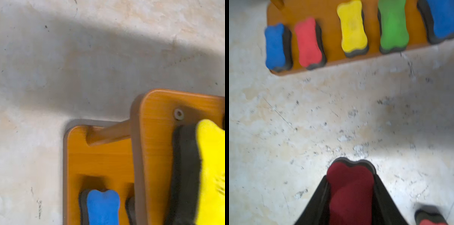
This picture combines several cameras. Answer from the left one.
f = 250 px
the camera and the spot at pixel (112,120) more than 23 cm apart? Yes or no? Yes.
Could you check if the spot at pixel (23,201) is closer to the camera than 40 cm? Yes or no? Yes.
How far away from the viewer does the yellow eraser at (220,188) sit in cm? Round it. That's 15 cm.
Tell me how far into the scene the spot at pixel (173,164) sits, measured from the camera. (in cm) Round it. It's about 16 cm away.
